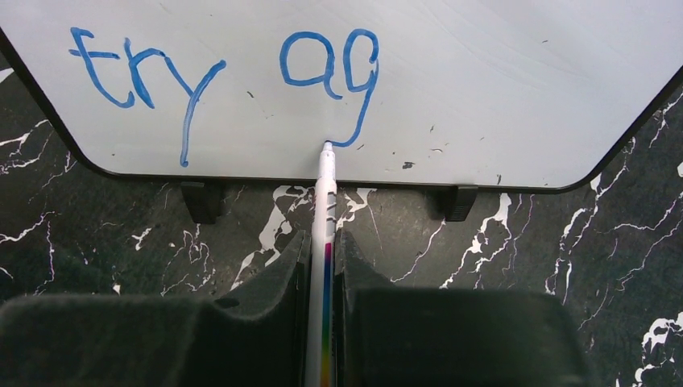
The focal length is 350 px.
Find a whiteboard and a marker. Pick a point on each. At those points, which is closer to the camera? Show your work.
Whiteboard: pixel (480, 93), depth: about 16.4 cm
Marker: pixel (319, 372), depth: about 10.1 cm
Comparison: 10.1 < 16.4
Closer to the camera: marker
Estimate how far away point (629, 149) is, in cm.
25.8
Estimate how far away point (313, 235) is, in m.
0.14
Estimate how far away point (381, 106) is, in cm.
16.9
